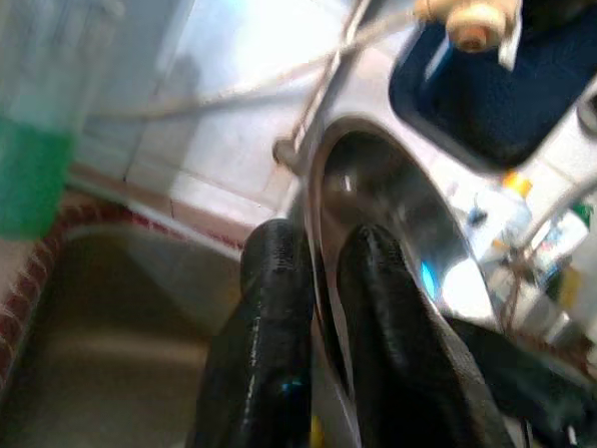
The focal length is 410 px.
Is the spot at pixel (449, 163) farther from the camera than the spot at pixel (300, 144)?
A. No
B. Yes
B.
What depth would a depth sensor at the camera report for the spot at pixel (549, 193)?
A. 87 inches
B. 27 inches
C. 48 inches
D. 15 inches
B.
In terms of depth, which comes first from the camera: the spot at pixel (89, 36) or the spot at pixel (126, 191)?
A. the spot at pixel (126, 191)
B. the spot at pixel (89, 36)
B.
